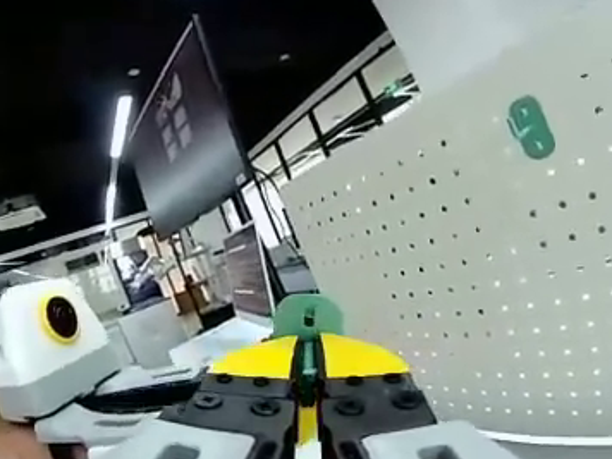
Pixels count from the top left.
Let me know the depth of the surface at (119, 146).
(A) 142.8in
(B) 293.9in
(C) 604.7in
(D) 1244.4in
(A)
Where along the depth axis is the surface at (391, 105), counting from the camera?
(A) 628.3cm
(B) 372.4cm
(B)
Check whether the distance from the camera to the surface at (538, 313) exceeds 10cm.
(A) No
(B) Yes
(B)
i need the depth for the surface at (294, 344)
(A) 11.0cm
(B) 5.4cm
(A)
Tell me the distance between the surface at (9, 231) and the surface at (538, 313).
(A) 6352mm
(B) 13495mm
(A)
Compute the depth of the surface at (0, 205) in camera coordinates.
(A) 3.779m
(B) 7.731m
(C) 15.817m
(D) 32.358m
(A)
